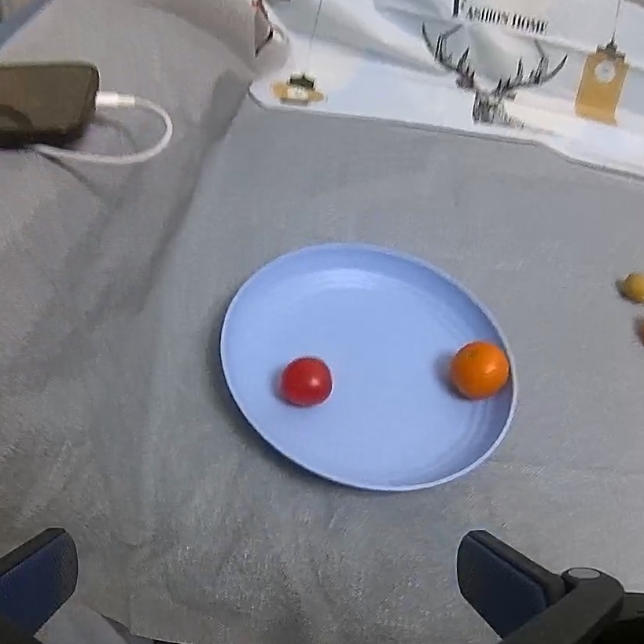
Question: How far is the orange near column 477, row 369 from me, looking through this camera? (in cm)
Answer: approx. 35.8cm

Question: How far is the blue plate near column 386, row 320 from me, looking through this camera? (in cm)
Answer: approx. 40.3cm

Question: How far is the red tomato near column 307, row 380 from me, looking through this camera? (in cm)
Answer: approx. 34.8cm

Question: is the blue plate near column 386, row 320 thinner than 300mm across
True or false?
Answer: true

